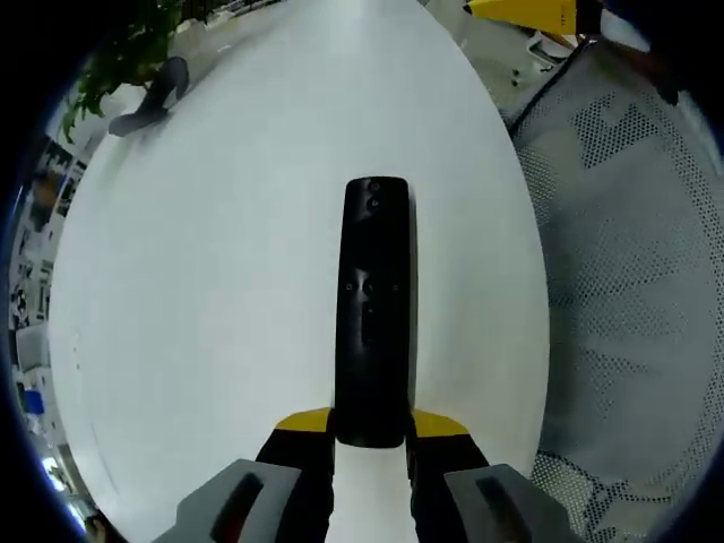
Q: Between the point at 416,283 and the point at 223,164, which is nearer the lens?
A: the point at 416,283
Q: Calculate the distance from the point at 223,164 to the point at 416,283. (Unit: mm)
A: about 187 mm
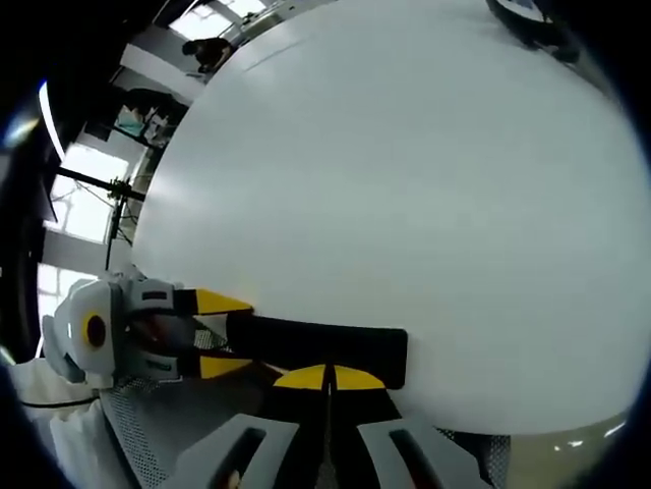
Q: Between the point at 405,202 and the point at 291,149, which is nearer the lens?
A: the point at 405,202
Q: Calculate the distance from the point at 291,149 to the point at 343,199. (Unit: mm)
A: about 94 mm
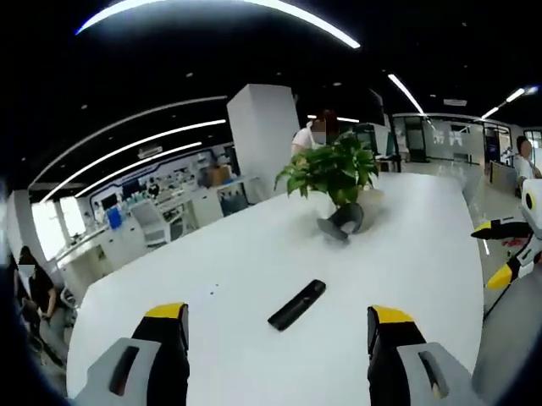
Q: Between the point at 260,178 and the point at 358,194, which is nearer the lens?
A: the point at 358,194
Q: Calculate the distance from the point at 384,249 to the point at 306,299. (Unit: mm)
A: about 269 mm
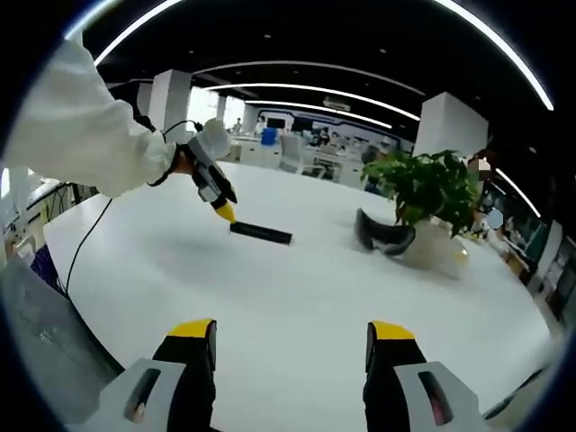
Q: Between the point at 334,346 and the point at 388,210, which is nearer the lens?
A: the point at 334,346
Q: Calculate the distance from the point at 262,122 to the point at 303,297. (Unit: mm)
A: about 5907 mm
